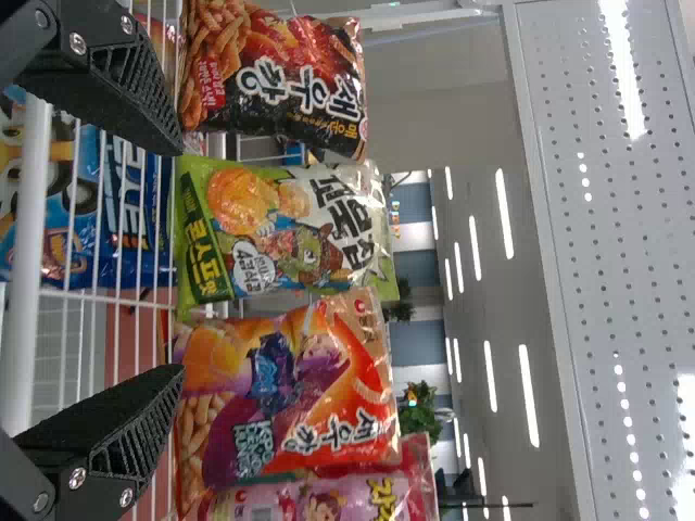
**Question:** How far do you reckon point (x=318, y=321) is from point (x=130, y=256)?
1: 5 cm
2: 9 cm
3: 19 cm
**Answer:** 3: 19 cm

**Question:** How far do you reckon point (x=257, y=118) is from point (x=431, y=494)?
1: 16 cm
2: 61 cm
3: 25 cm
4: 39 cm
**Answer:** 4: 39 cm

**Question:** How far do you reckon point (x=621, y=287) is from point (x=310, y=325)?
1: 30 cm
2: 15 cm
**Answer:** 1: 30 cm

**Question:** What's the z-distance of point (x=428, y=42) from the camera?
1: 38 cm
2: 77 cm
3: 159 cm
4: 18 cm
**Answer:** 3: 159 cm

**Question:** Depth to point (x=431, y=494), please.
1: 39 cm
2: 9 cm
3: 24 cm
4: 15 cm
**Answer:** 1: 39 cm

